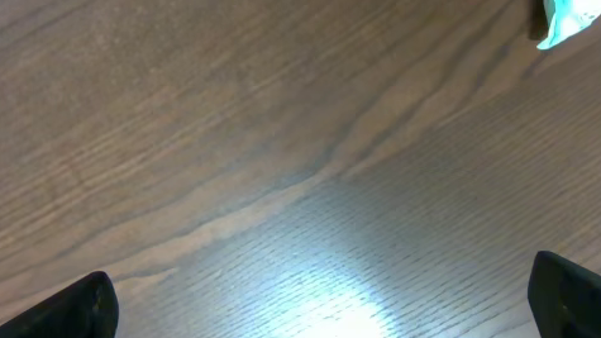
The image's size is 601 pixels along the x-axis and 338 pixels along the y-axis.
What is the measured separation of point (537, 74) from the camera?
11.05 inches

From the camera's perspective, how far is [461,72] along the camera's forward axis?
283 mm

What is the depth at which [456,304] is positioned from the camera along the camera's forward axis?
0.310m

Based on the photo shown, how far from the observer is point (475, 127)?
288 mm

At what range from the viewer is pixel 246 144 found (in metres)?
0.296

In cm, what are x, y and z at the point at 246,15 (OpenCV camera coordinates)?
(-3.8, -10.7, 28.1)

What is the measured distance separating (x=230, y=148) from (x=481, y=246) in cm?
19.7

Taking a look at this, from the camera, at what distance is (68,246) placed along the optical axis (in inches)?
12.30

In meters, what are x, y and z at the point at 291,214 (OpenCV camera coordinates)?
(-0.006, 0.033, 0.303)

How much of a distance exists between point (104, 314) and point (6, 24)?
0.941 feet

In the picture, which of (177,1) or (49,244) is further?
(49,244)

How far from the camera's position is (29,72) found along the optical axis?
292 millimetres

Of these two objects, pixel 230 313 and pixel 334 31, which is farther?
pixel 230 313

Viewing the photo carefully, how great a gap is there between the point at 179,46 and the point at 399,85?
15.7cm

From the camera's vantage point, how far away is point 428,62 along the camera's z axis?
282 millimetres

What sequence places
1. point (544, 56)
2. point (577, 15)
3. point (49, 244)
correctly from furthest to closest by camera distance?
point (49, 244), point (544, 56), point (577, 15)

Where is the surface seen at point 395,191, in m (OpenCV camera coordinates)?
(0.069, 0.016, 0.298)

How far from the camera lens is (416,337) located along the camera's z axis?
1.035ft

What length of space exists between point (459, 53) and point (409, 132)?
0.213 ft

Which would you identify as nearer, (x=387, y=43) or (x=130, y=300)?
(x=387, y=43)

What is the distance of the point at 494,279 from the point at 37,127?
0.354 m

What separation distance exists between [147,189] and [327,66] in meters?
0.158

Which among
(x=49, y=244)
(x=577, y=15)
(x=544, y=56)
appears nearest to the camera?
(x=577, y=15)
